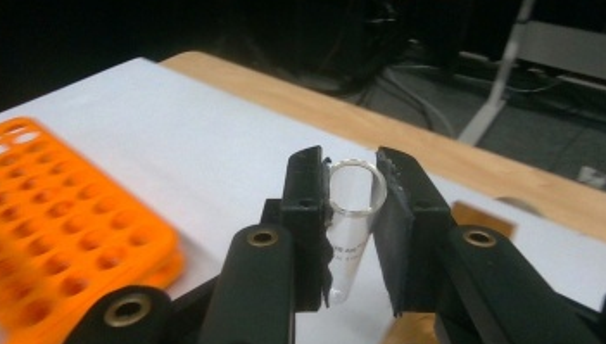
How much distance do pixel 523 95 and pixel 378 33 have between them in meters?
0.731

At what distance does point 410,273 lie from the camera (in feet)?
0.253

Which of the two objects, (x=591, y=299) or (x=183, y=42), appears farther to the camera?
(x=183, y=42)

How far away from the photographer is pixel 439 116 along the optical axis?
5.197 ft

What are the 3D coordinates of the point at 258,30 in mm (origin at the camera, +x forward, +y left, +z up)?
(1556, 187, 594)

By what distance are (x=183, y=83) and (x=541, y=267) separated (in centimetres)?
45.3

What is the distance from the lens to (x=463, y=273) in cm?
6.2

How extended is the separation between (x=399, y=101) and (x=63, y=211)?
5.148ft

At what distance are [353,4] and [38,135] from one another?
1.277 m

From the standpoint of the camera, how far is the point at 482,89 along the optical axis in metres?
1.754

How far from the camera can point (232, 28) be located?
5.127 feet

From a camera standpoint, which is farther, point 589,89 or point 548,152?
point 589,89

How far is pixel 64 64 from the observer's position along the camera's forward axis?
1044 millimetres

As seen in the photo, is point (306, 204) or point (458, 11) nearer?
point (306, 204)

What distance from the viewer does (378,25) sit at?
66.56 inches

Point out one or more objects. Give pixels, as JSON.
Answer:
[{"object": "clear glass tube", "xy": [351, 213]}]

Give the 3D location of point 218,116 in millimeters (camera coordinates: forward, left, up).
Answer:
(446, 100, 66)

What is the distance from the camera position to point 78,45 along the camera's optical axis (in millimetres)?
1067
